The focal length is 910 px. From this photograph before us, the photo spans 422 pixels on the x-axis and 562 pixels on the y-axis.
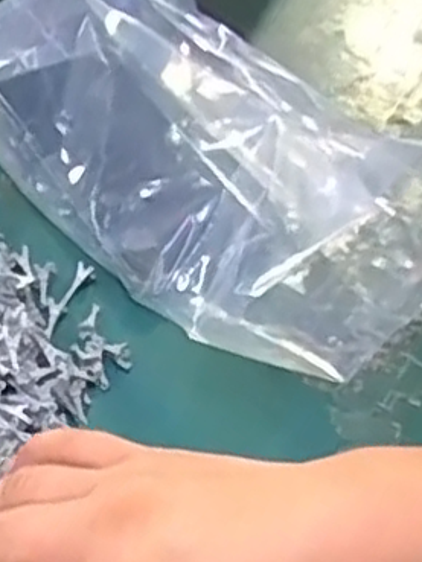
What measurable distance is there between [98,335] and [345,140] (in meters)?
0.169

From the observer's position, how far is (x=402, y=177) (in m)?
0.467

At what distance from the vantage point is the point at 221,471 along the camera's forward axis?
0.948ft

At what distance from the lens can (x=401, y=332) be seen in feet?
1.343

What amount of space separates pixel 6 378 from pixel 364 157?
22.1 cm

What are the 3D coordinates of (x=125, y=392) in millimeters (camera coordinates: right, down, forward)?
(-37, 48, 387)

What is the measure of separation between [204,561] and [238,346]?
0.146 m

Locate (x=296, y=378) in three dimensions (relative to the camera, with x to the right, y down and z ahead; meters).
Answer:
(0.036, 0.042, 0.385)

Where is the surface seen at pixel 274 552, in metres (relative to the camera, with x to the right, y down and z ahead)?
(0.019, 0.079, 0.259)

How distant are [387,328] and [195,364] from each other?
0.088m

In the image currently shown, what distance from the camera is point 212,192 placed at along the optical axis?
400 mm

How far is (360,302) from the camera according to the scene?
16.50 inches

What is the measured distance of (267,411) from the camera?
15.15 inches

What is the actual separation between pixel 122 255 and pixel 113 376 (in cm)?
5.7

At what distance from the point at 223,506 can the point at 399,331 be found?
0.166 meters

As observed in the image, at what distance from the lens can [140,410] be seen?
385 millimetres

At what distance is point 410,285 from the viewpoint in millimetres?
429

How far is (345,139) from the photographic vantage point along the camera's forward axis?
18.81 inches
